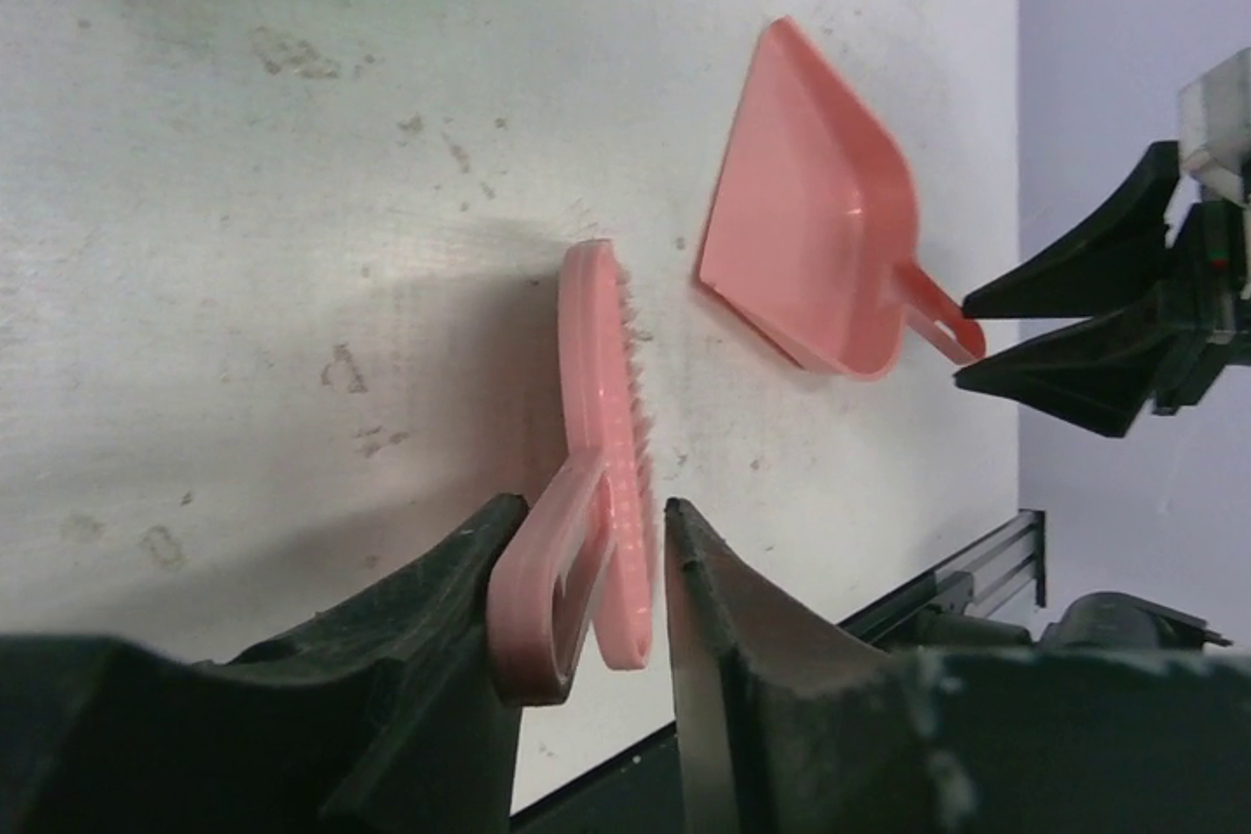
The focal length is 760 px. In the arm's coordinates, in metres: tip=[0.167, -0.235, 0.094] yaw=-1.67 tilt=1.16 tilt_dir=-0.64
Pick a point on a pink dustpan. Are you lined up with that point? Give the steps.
Pink dustpan: pixel (808, 264)
Going straight down, the gripper lands at: (366, 487)
Error right in the picture ≈ 0.235 m
Error up in the picture ≈ 0.100 m
Picture right, in the arm's axes = (cos(yaw), sin(yaw)) = (cos(-1.67), sin(-1.67)) = (-0.099, -0.995)
Picture up, in the arm's axes = (-sin(yaw), cos(yaw)) = (0.995, -0.099)
Move = error right × picture right + error up × picture up = 0.235 × (-0.099, -0.995) + 0.100 × (0.995, -0.099) = (0.076, -0.244) m
New position = tip + move = (0.167, -0.235) + (0.076, -0.244) = (0.243, -0.479) m
Length of the move = √(0.076² + (-0.244)²) = 0.256 m
Lined up (within 0.02 m)? 0.256 ≥ 0.02, so no
